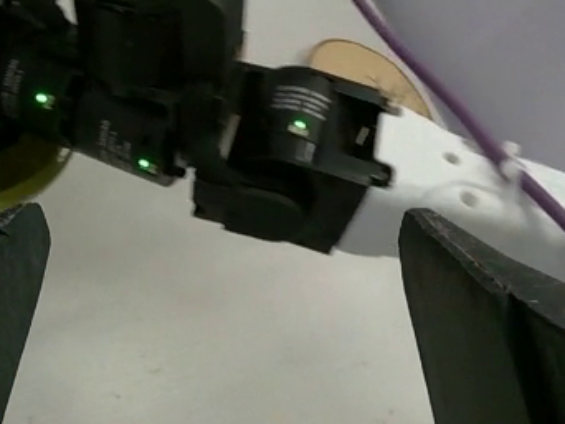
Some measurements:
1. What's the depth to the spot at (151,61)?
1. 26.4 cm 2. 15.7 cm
1
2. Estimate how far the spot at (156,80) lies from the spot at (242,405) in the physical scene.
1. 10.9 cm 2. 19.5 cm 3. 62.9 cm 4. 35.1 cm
4
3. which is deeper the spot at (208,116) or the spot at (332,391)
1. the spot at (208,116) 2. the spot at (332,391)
2
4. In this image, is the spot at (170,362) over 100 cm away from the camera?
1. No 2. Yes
1
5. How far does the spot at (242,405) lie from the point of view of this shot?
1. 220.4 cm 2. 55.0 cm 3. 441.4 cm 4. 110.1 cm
2
